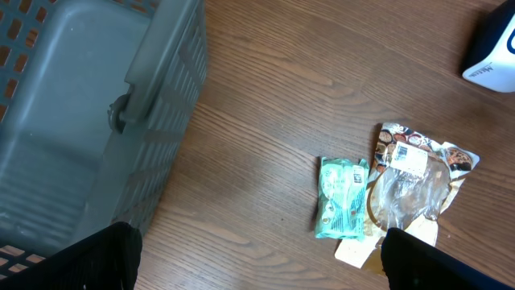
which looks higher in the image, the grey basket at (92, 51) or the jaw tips the grey basket at (92, 51)
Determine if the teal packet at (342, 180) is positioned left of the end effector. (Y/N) N
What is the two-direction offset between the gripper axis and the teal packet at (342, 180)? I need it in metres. right by 0.125; down by 0.145
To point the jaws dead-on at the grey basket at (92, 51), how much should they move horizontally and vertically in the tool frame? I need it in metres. left by 0.245; up by 0.030
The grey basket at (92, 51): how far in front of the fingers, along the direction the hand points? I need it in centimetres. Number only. 33.2
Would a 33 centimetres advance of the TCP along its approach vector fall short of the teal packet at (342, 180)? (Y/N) N
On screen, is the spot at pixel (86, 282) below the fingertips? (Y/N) Y
